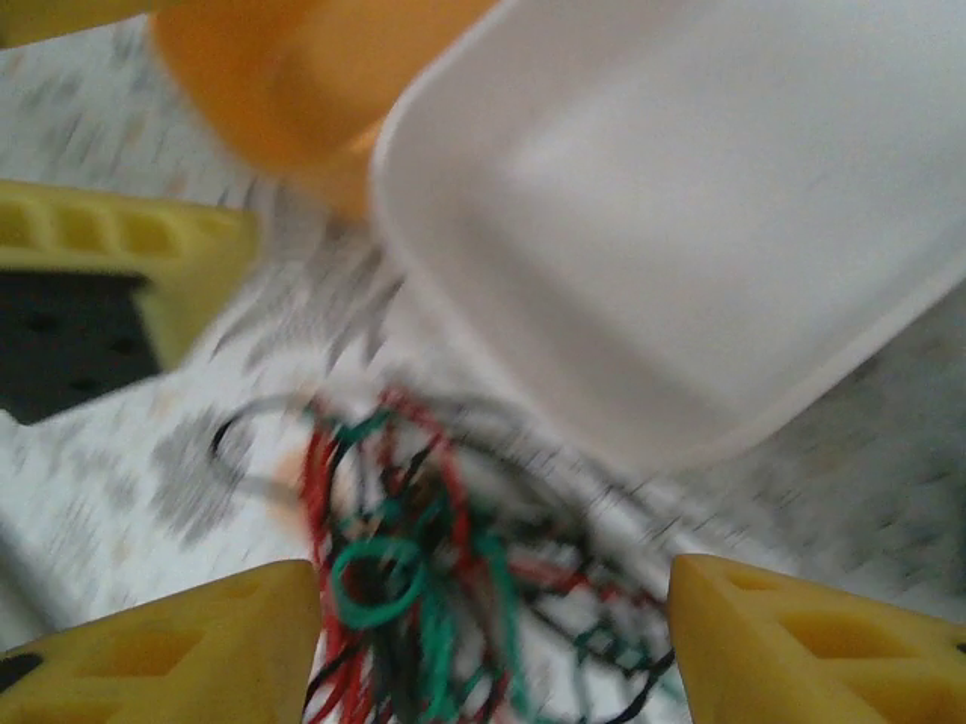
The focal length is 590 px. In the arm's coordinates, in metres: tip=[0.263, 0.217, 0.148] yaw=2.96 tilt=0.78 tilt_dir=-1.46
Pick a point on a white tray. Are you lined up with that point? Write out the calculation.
White tray: at (710, 227)
Spot straight below the gripper: (591, 559)
Offset right in the picture ~ 0.056 m
Offset up in the picture ~ 0.124 m
Picture right, in the arm's axes = (cos(yaw), sin(yaw)) = (cos(2.96), sin(2.96)) = (-0.984, 0.181)
Picture up, in the arm's axes = (-sin(yaw), cos(yaw)) = (-0.181, -0.984)
Move = offset right * picture right + offset up * picture up = 0.056 * (-0.984, 0.181) + 0.124 * (-0.181, -0.984) = (-0.078, -0.112) m
New position = tip + move = (0.263, 0.217) + (-0.078, -0.112) = (0.185, 0.105) m
Length of the move = sqrt((-0.078)**2 + (-0.112)**2) = 0.136 m
Lined up (within 0.02 m)? 0.136 >= 0.02, so no
